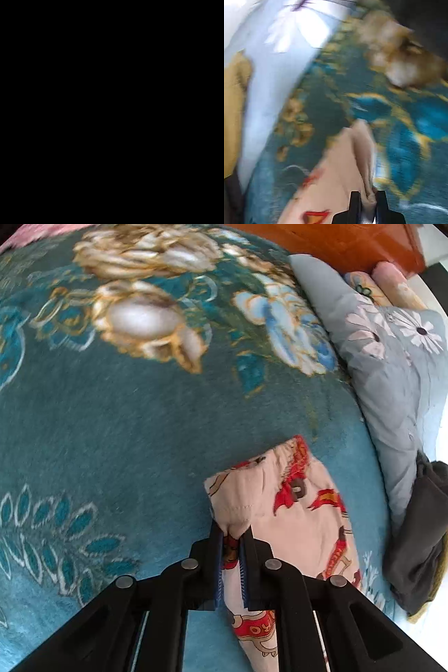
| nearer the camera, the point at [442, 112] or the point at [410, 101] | point at [442, 112] |
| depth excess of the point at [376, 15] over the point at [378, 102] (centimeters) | 4.1 |
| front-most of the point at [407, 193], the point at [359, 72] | point at [407, 193] |
